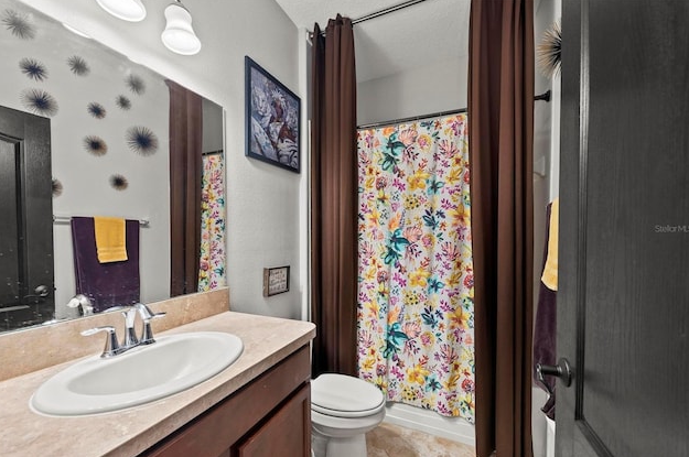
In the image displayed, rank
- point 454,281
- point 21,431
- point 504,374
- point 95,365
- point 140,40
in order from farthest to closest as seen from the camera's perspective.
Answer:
point 454,281 > point 504,374 > point 140,40 > point 95,365 > point 21,431

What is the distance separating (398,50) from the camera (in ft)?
6.76

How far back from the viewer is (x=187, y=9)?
118 centimetres

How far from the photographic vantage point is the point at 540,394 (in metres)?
1.49

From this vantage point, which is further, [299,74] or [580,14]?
[299,74]

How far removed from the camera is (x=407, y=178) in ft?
5.95

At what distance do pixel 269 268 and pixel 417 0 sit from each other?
172 cm

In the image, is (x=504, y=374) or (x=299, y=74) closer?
(x=504, y=374)

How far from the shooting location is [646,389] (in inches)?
15.1

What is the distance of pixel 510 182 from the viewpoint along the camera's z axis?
1.42 m

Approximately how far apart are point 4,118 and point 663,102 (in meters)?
1.28

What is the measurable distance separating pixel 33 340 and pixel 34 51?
767mm

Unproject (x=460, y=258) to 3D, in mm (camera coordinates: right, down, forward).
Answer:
(676, 174, 1718)

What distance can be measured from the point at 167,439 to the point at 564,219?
932mm

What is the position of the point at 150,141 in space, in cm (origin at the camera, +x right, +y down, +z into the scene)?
(-71, -32, 106)

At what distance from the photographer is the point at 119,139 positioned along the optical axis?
3.18 feet

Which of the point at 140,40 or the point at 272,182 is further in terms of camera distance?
the point at 272,182

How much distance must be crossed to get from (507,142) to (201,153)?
4.66 feet

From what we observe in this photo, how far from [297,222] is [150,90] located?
3.47 ft

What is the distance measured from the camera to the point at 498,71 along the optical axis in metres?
1.52

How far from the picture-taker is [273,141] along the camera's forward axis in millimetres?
1648

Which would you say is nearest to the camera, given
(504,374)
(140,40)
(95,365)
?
(95,365)

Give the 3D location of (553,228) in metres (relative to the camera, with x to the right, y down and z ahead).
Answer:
(0.77, 0.00, 1.09)
